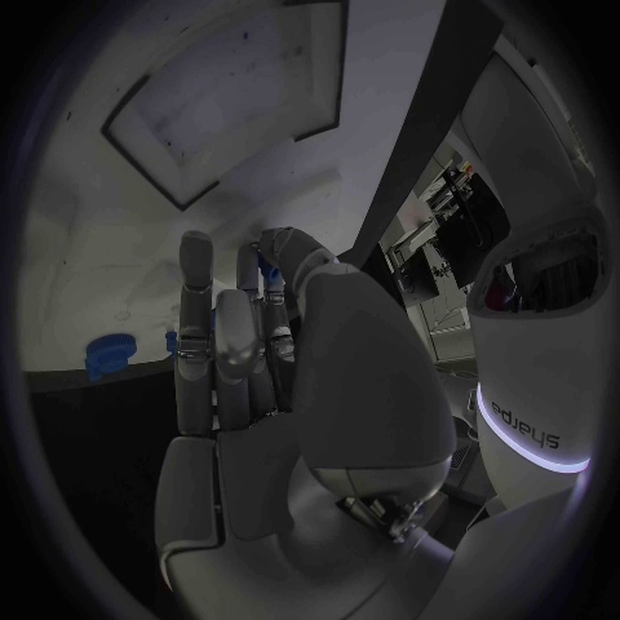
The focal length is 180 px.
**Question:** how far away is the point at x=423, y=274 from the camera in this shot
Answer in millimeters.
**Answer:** 1240 mm

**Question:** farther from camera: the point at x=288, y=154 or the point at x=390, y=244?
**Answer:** the point at x=390, y=244

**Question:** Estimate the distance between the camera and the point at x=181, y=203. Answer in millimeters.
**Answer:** 50 mm

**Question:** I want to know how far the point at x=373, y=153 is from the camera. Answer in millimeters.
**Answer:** 97 mm

